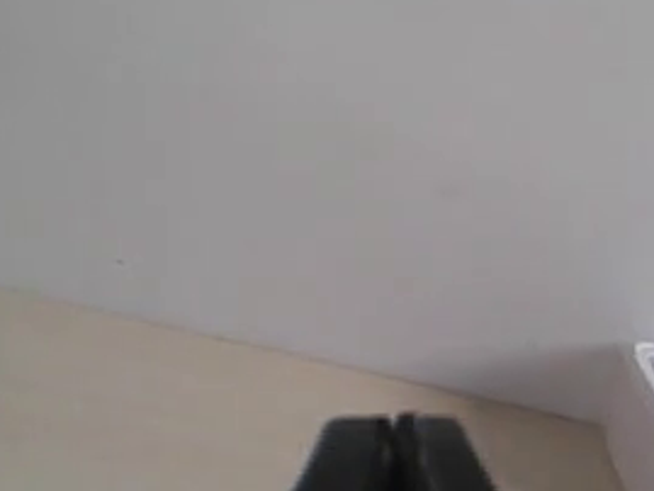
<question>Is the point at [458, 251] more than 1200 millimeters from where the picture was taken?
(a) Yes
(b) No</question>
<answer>b</answer>
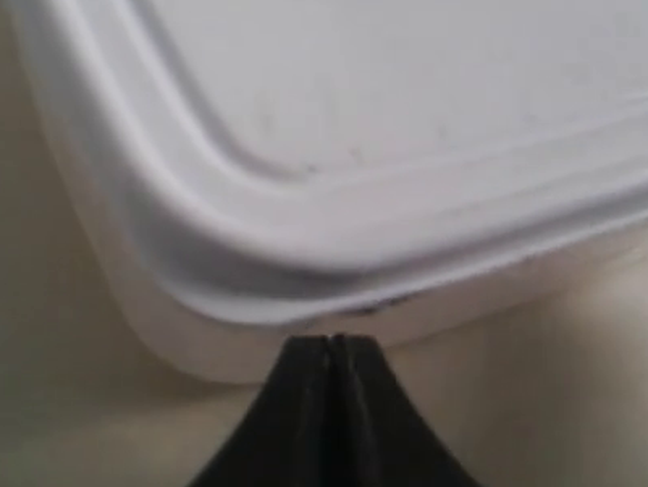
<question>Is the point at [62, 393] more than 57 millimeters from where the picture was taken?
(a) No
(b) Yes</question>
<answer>b</answer>
